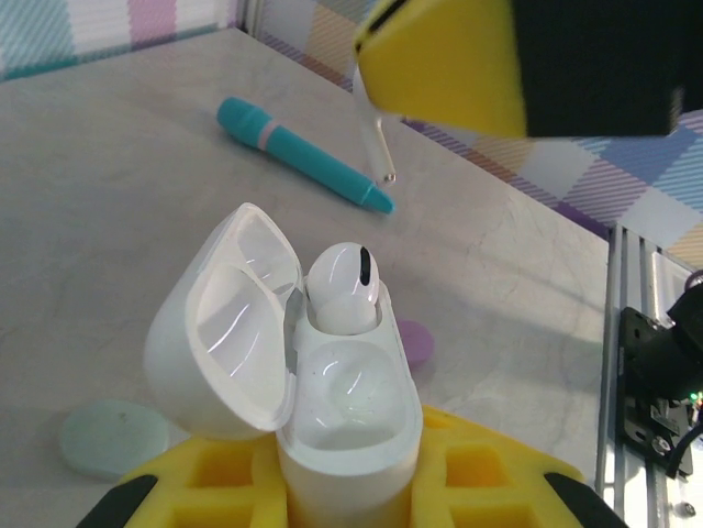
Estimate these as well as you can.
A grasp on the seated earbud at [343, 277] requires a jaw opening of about 1.4cm.
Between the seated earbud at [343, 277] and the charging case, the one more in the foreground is the charging case.
